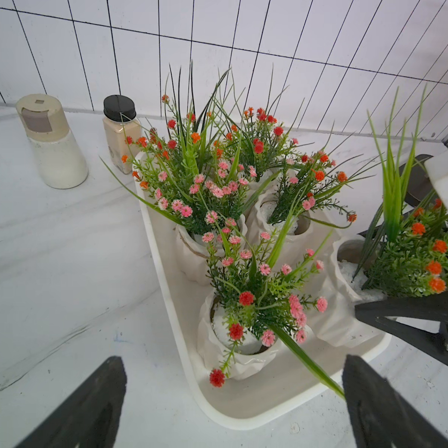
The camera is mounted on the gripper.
The left-right offset of the potted gypsophila at 333,295 with respect to the end effector is 3.8 inches to the right.
From where the picture was taken, the potted gypsophila at 333,295 is about 9.1 inches away.
